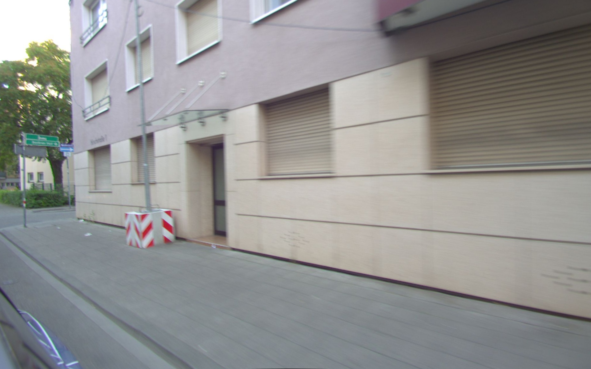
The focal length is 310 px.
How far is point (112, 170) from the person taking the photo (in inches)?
432

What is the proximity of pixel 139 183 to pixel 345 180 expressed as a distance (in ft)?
22.0

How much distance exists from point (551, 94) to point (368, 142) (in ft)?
6.29

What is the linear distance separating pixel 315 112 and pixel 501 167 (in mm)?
2698

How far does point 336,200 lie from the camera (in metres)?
4.47

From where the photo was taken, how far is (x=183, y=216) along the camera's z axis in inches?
291

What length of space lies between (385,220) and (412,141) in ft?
3.37

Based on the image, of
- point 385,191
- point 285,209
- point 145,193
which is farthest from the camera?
point 145,193

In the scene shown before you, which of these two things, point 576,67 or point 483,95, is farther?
point 483,95

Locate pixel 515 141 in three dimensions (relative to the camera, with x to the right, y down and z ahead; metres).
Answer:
(2.43, -0.44, 3.32)

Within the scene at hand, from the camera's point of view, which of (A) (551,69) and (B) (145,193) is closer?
(A) (551,69)

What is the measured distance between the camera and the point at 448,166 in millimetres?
3463

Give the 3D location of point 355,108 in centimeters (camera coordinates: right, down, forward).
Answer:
(88, -100, 420)

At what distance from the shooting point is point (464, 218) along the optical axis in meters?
3.38

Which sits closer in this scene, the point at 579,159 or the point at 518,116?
the point at 579,159

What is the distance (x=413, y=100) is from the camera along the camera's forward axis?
370 cm

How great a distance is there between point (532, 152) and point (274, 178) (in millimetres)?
3513

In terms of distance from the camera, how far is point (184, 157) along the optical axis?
23.6 feet

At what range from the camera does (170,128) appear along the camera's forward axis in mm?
7642

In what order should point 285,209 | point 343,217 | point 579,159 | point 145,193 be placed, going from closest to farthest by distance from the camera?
point 579,159
point 343,217
point 285,209
point 145,193

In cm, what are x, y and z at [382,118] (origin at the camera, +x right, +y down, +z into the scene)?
(119, -82, 398)

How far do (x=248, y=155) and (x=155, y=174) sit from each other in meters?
4.25

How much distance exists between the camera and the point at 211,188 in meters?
7.55
